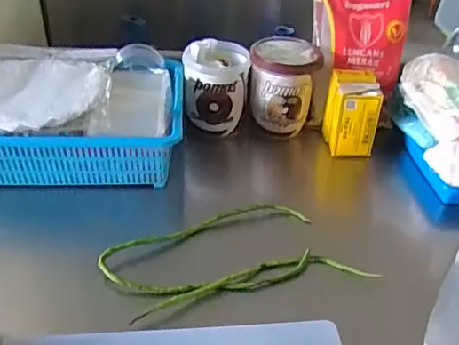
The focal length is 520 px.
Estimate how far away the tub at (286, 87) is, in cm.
91.5
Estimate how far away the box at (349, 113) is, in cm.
87.7
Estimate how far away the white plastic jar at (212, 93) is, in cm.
88.7
